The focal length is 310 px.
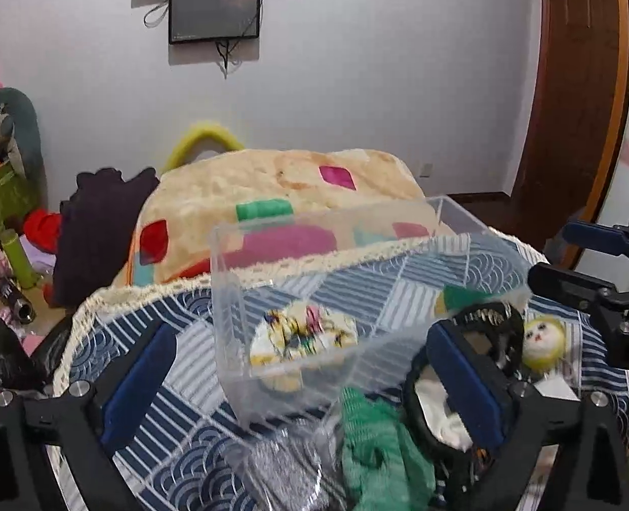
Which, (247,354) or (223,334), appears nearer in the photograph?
(223,334)

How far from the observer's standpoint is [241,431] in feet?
0.63

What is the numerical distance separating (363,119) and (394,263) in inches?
54.85

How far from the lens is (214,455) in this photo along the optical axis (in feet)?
0.58

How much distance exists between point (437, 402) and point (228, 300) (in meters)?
0.17

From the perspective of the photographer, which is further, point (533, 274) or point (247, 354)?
point (247, 354)

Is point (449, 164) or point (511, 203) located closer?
point (449, 164)

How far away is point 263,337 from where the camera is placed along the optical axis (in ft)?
0.79

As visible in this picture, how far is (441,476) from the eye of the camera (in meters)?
0.14

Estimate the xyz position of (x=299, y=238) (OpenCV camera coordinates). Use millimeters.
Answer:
(-15, -17, 314)

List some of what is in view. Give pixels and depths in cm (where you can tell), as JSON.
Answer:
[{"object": "yellow felt face ball", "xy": [540, 339], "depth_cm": 20.5}, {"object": "tablecloth", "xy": [181, 415], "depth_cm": 19.8}, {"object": "green-and-yellow sponge", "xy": [459, 299], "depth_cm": 25.5}, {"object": "clear plastic bin", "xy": [221, 263]}, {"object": "silver scrubber", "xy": [292, 471], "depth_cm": 14.5}, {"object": "wooden door", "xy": [576, 111]}]

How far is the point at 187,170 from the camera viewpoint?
0.72 meters

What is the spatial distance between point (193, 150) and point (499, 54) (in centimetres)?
198.5

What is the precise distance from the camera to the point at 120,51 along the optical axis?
3.186 feet

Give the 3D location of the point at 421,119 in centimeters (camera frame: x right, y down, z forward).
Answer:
(63.0, -78.0, 161.8)

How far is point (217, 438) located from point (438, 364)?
0.17 m

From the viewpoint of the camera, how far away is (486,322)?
16.1cm

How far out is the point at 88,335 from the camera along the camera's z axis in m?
0.24
